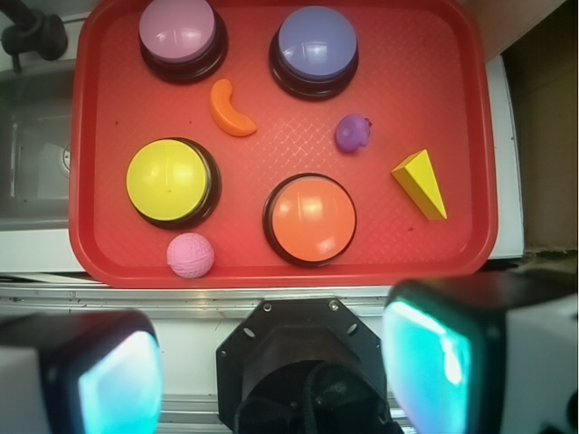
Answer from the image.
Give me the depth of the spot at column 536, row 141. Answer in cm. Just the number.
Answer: 28.5
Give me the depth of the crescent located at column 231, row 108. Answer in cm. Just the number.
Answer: 27.7
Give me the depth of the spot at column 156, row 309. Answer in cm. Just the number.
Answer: 27.9
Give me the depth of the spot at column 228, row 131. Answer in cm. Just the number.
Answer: 28.2
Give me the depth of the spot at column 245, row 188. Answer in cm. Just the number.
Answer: 28.4
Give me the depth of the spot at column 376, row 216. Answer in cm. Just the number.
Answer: 28.5
